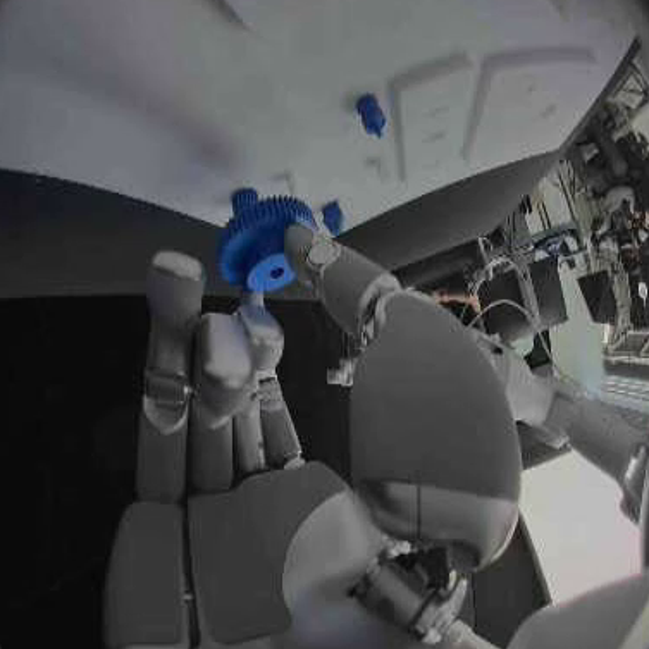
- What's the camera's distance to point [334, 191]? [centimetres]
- 20.4 cm
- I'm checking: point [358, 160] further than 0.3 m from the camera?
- no
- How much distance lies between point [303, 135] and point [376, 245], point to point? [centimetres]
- 30.0 cm
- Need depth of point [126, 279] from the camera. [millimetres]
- 211 mm
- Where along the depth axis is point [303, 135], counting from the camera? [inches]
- 5.1 in
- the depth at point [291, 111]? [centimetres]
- 11.0 cm
